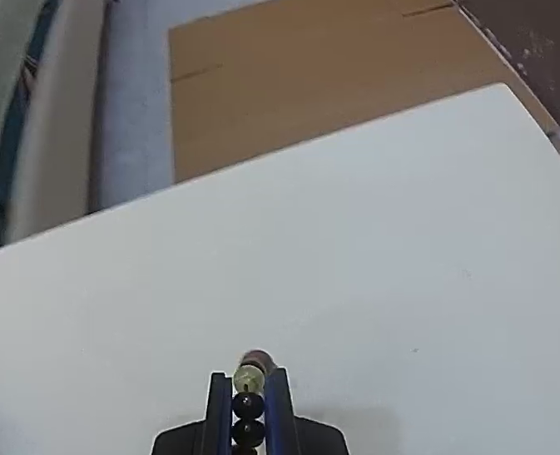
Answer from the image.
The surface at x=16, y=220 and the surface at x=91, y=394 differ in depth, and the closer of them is the surface at x=91, y=394.
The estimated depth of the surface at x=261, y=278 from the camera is 23.0 cm.
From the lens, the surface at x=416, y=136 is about 25.6 cm away.
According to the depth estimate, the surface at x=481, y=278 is 20.4 cm from the camera.
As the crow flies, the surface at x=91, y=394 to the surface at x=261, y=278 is 9.5 cm.
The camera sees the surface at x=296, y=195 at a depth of 25.2 cm.
